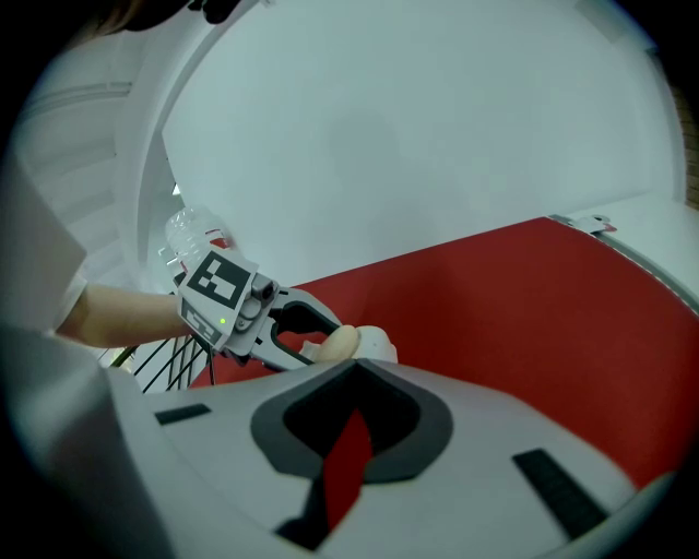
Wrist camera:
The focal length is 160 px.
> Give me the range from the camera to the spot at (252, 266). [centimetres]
17.1 cm
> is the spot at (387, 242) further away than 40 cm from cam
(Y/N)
Y
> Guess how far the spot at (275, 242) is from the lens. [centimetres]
64.5 cm
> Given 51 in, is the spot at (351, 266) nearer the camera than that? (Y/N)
Y
